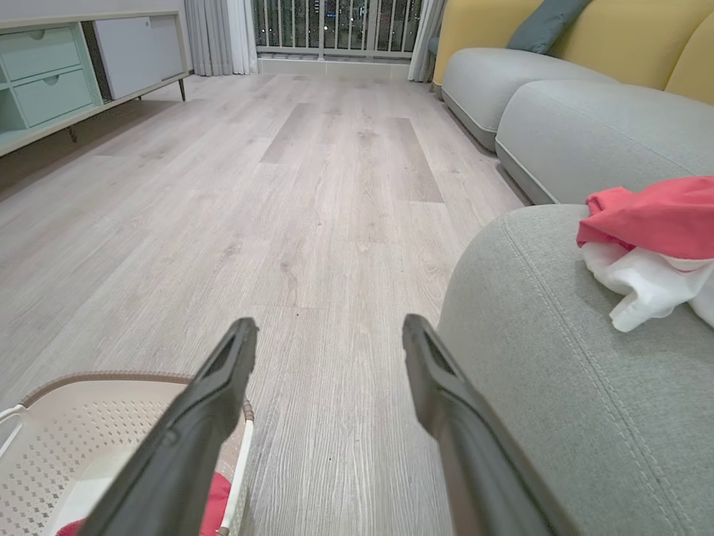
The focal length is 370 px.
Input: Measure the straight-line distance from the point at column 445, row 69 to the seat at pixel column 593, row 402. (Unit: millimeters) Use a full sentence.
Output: The distance of the point at column 445, row 69 from the seat at pixel column 593, row 402 is about 2748 millimeters.
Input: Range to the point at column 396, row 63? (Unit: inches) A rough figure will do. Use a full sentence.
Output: The point at column 396, row 63 has a depth from the camera of 141 inches.
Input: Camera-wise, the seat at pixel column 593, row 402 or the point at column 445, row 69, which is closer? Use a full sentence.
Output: In the comparison between the seat at pixel column 593, row 402 and the point at column 445, row 69, the closer to the camera is the seat at pixel column 593, row 402.
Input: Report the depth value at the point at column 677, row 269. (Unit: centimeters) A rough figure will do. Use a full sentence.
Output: The range from the camera to the point at column 677, row 269 is 28 centimeters.
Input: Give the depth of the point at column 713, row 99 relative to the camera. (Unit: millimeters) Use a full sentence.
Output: The depth of the point at column 713, row 99 is 1309 millimeters.
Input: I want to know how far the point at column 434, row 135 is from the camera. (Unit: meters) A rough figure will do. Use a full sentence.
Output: From where the picture was taken, the point at column 434, row 135 is about 2.05 meters away.
